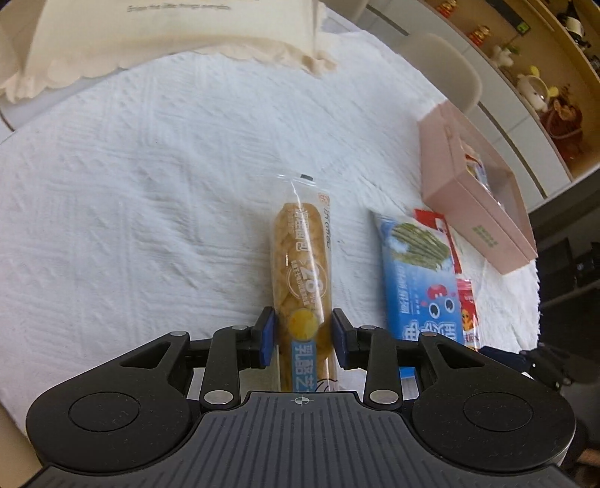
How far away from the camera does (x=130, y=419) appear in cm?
4.6

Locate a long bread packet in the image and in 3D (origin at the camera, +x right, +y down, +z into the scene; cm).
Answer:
(302,270), at (0.1, 1.1, 14.0)

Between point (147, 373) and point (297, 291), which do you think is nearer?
point (147, 373)

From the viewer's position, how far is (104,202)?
145 millimetres

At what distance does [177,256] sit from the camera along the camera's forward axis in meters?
0.157

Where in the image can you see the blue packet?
(419,277)

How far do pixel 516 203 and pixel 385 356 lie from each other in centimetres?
45.1

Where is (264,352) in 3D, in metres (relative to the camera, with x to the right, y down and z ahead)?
(-0.013, 0.039, 0.099)

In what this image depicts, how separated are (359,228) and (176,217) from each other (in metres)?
0.145

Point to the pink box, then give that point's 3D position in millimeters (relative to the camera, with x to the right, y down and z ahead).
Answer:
(461, 195), at (178, -58, 271)

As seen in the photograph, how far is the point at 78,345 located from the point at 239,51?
32.4 cm

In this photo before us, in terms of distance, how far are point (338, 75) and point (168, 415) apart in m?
0.414

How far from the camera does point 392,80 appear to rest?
0.432 metres

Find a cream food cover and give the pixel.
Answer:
(168, 29)

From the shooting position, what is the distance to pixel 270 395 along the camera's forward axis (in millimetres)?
62

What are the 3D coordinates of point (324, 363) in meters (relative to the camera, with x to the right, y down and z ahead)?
(0.011, 0.055, 0.127)

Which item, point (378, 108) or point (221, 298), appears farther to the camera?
point (378, 108)

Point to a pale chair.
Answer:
[446,67]

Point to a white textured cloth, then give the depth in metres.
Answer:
(149,187), 0.164 metres

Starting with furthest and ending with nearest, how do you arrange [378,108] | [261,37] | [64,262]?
[378,108], [261,37], [64,262]

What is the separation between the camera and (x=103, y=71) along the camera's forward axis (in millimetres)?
181

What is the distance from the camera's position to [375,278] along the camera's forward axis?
21.9cm

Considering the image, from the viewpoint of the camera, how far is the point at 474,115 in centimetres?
104.3
